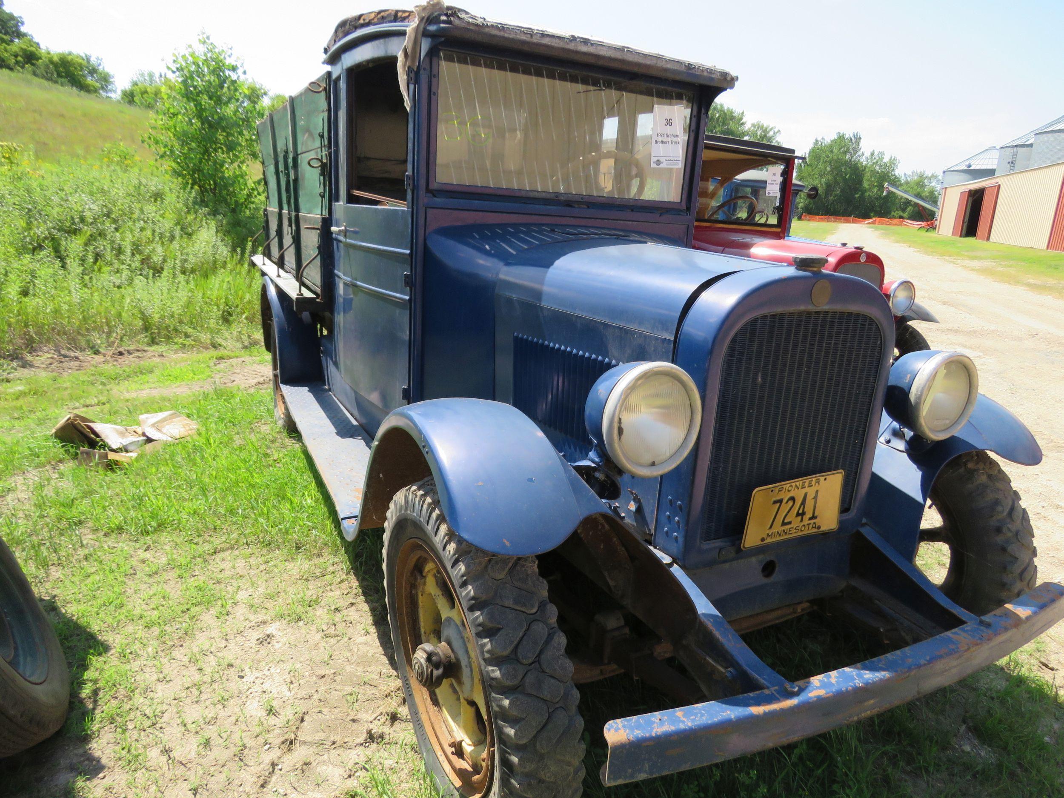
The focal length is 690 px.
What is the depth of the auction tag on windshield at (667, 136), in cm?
303.9
